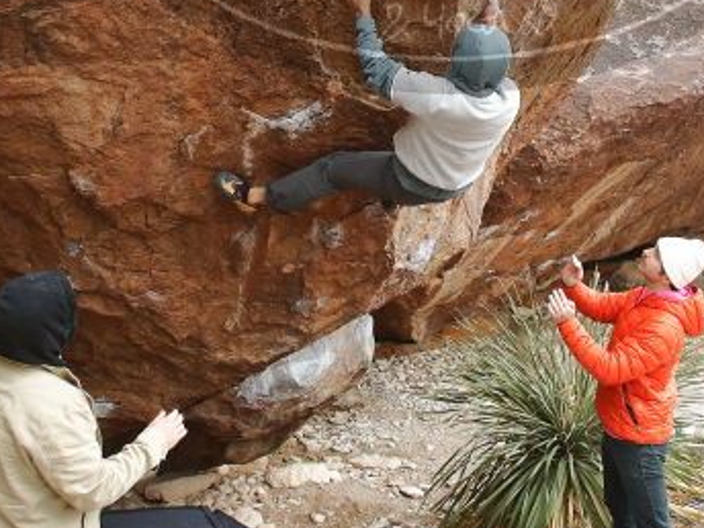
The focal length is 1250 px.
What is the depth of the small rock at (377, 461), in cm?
743.8
